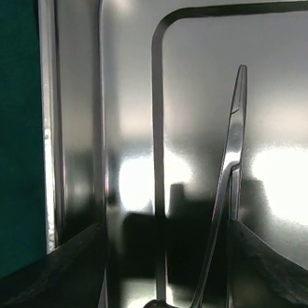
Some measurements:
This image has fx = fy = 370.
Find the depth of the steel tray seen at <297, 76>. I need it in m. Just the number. 0.158
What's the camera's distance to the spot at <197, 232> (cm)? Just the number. 16.2
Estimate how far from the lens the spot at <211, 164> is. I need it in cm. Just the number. 16.2
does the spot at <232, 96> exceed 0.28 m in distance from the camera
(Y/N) N
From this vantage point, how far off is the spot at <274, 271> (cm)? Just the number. 8.8
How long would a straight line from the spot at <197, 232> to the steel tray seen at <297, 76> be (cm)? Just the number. 8.0
